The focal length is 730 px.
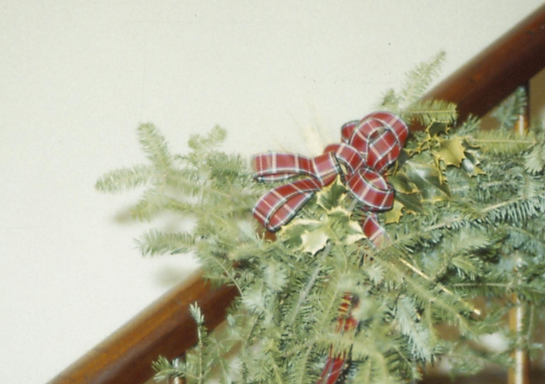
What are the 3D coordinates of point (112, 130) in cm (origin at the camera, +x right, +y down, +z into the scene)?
(-29, -11, 140)

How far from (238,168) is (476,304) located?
1.72 feet

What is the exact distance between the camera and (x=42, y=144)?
54.6 inches

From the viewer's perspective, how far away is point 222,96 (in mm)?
1449

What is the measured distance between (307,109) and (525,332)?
2.24 ft

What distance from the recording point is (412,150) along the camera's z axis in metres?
0.89

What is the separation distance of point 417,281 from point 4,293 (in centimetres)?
86

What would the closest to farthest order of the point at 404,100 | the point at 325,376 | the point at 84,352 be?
the point at 325,376
the point at 404,100
the point at 84,352

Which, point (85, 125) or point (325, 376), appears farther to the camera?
point (85, 125)

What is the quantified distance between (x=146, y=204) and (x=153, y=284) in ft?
1.84

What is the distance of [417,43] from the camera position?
60.4 inches

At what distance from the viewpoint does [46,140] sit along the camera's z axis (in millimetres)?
1388

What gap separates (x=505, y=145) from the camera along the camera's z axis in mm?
877

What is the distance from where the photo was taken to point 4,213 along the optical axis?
137 centimetres

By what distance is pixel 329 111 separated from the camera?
1.48 meters

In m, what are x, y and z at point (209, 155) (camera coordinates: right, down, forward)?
(-0.08, -0.04, 0.93)

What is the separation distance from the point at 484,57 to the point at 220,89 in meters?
0.57

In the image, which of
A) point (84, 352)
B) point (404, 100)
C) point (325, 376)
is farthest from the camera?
point (84, 352)

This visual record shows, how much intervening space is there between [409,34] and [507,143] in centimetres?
71

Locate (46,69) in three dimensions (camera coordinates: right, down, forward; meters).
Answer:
(-0.40, -0.22, 1.40)

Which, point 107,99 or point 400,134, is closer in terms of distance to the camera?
point 400,134

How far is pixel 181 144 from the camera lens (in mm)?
1420

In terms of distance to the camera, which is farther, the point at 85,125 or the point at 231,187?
the point at 85,125
